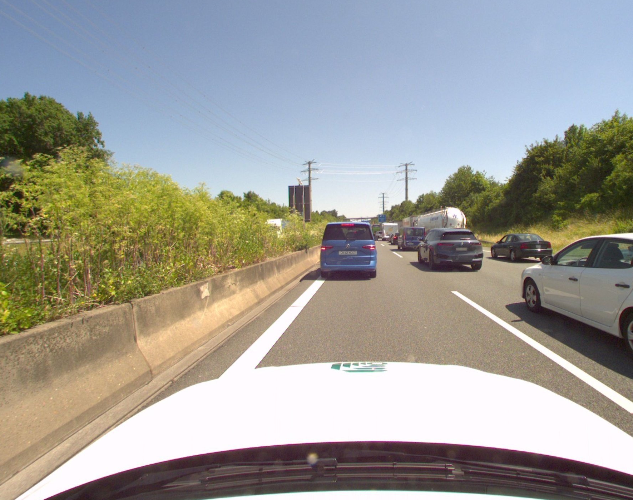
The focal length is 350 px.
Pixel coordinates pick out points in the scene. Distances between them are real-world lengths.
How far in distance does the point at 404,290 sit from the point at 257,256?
3.83 meters

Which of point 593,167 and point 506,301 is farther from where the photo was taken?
point 593,167

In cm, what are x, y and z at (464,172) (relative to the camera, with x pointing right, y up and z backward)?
(3156, 1624, -6991)

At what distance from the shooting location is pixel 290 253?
12.8m

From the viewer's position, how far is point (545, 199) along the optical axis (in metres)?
35.7

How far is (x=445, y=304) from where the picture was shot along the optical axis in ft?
23.5

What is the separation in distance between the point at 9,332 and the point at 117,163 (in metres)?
2.66

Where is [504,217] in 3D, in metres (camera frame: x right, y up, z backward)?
(26.13, 4.43, -45.36)

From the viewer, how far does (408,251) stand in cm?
2695

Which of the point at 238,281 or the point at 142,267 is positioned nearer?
the point at 142,267

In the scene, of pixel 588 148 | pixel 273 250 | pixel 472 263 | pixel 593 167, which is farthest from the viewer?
pixel 588 148

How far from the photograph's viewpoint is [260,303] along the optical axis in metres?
8.02

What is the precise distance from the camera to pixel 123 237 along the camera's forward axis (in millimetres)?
4169

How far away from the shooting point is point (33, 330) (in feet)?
10.0

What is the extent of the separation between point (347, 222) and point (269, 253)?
2726mm

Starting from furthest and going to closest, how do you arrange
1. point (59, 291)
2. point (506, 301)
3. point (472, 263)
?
point (472, 263) > point (506, 301) > point (59, 291)

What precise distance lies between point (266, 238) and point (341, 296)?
2906mm

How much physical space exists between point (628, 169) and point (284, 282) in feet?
103

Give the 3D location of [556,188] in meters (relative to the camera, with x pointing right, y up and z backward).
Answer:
(26.63, 6.65, -35.41)

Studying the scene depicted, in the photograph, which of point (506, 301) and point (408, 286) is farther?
point (408, 286)

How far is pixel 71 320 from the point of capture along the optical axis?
341 centimetres

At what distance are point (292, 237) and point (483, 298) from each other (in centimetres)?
795

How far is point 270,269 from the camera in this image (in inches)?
381
